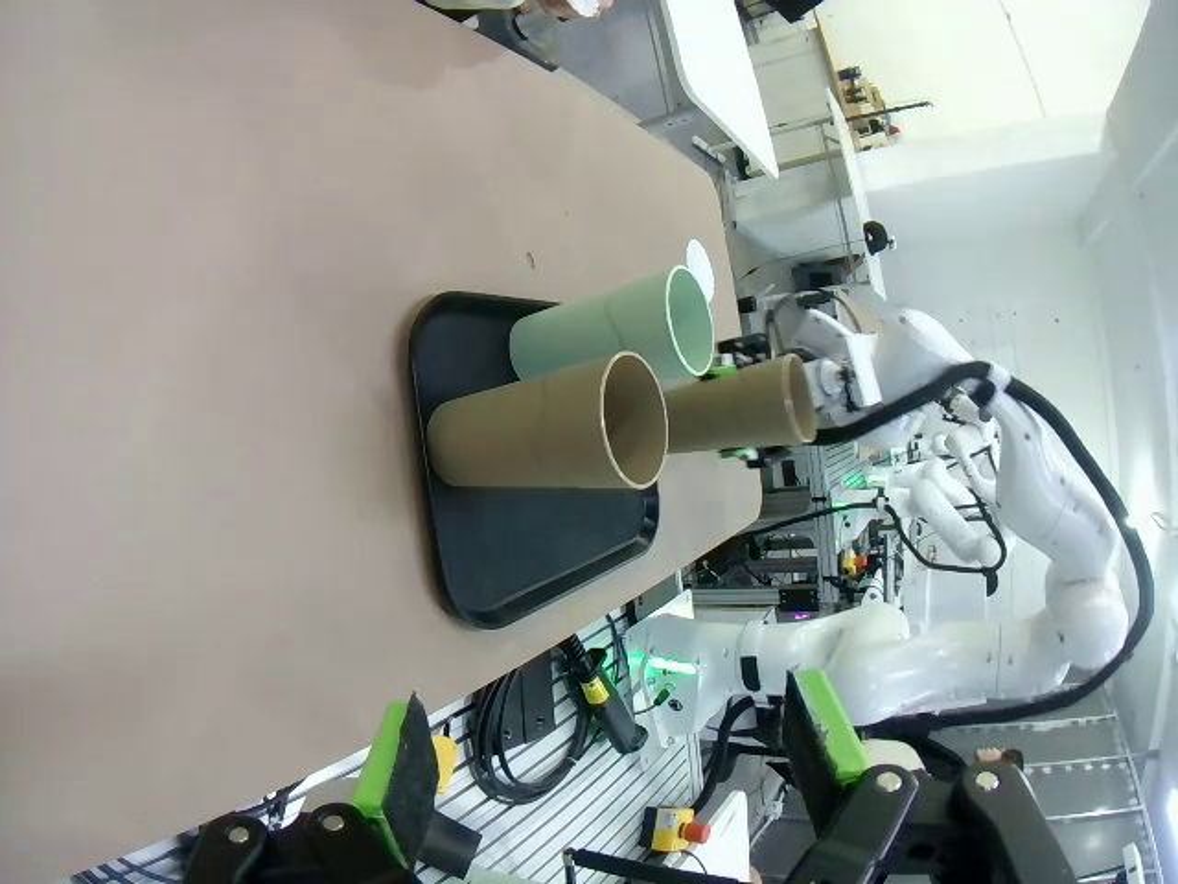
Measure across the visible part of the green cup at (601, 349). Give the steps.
Actual size ≈ 16.8 cm
Edge pixels: (520, 376), (708, 314)
Size in pixels = sqrt((708 - 520)^2 + (376 - 314)^2) = 198 px
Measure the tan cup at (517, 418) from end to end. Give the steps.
Actual size ≈ 16.5 cm
Edge pixels: (433, 417), (665, 421)
Size in pixels = sqrt((665 - 433)^2 + (421 - 417)^2) = 232 px
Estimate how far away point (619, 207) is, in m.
0.772
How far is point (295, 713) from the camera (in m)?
0.359
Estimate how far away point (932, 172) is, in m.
3.260
